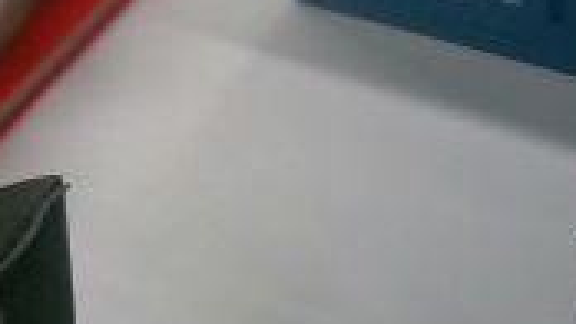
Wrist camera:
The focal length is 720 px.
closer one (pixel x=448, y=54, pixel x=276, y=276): Pixel x=276, y=276.
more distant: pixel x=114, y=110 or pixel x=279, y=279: Pixel x=114, y=110.
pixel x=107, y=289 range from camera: 17 cm.
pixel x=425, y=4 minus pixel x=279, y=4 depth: -3 cm.
